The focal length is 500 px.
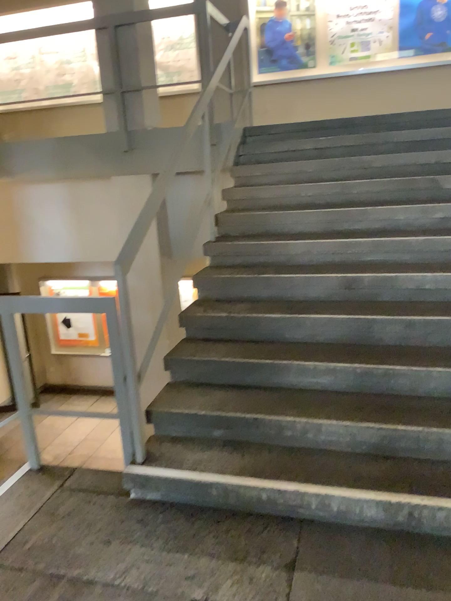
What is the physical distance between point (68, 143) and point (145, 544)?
3624 millimetres

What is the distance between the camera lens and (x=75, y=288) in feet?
7.79

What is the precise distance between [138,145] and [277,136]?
121 cm

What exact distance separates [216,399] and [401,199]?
196 cm

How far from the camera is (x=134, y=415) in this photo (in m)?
2.38

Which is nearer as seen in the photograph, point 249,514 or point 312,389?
point 249,514

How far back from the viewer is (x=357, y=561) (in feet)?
6.13

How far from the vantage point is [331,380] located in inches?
98.7

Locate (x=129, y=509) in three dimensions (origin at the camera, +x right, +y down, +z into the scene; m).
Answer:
(-0.43, 0.97, 2.23)

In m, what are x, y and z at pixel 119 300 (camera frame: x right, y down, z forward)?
(-0.46, 0.03, 2.19)

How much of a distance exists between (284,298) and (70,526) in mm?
1627

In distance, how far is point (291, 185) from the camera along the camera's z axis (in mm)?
3762

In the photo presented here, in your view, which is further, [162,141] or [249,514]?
[162,141]

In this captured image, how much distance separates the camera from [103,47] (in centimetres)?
409

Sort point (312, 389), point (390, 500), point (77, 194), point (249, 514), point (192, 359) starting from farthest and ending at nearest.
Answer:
1. point (77, 194)
2. point (192, 359)
3. point (312, 389)
4. point (249, 514)
5. point (390, 500)

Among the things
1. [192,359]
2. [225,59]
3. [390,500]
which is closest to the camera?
[390,500]

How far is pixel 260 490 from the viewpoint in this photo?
213 cm

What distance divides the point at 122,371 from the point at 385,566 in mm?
1339

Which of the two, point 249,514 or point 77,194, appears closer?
point 249,514

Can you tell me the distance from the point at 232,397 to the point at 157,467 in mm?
506

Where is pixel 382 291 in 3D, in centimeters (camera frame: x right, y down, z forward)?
(90, -2, 285)

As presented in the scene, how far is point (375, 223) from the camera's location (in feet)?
11.0

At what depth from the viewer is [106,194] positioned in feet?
15.6
